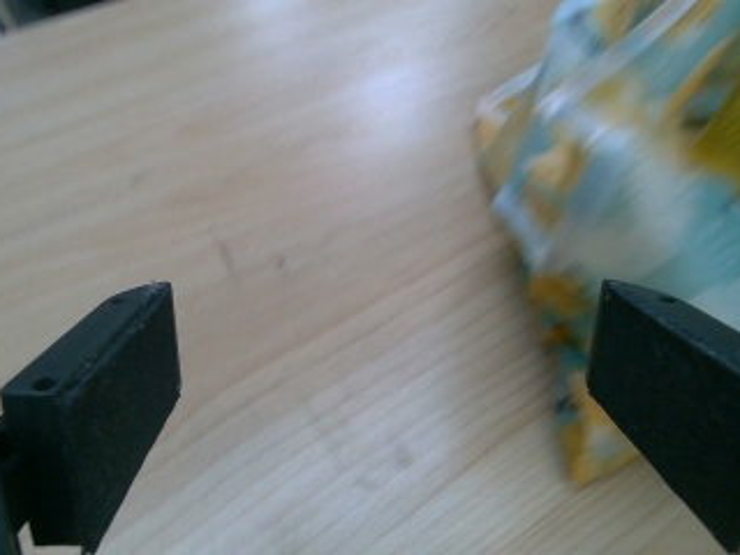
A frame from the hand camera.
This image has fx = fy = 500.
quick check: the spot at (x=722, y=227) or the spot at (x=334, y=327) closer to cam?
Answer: The spot at (x=722, y=227).
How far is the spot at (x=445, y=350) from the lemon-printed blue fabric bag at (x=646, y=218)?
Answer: 8.5 centimetres.
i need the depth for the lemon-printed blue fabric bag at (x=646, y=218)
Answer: 15.6 centimetres.
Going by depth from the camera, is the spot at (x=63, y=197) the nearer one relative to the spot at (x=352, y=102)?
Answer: Yes.
